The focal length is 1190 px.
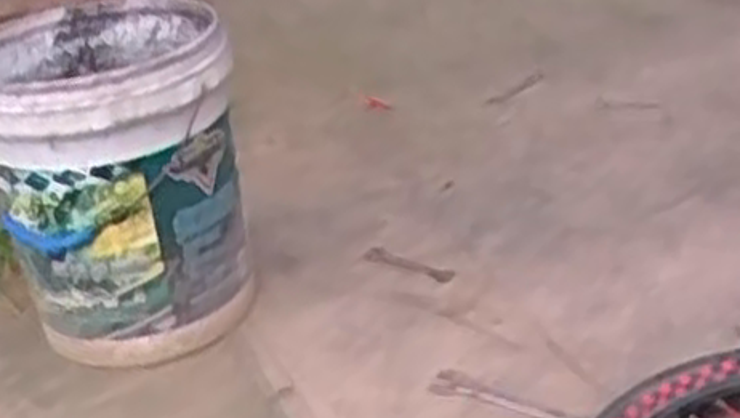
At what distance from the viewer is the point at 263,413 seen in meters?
1.353

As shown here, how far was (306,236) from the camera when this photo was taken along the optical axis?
1724 millimetres

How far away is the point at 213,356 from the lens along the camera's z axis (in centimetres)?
147.2

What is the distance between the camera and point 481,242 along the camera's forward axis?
1.643 metres

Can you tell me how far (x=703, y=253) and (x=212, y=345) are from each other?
2.056 ft

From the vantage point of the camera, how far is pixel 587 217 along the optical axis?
163.7cm

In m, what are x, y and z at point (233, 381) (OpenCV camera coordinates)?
(-0.157, 0.201, 1.411)

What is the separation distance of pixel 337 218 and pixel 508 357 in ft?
1.492

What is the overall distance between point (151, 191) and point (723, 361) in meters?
0.656

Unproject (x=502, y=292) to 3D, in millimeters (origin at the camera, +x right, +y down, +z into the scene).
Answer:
(165, 104, 1481)

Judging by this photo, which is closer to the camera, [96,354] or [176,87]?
[176,87]

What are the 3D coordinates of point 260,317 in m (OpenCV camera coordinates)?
(-0.135, 0.135, 1.504)

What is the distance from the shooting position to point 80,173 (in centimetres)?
133.6

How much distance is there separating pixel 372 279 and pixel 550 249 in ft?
0.774

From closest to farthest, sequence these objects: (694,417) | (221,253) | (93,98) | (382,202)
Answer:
(694,417) < (93,98) < (221,253) < (382,202)

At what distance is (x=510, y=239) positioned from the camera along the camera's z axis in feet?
5.340

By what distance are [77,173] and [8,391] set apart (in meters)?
0.286

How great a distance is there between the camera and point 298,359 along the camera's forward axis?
1394 mm

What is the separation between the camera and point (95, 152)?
132.0 centimetres

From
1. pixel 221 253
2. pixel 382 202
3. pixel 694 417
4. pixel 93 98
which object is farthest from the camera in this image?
pixel 382 202

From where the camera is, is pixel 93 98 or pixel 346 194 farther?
pixel 346 194

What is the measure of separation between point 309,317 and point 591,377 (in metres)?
0.359

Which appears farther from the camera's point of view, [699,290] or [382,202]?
[382,202]
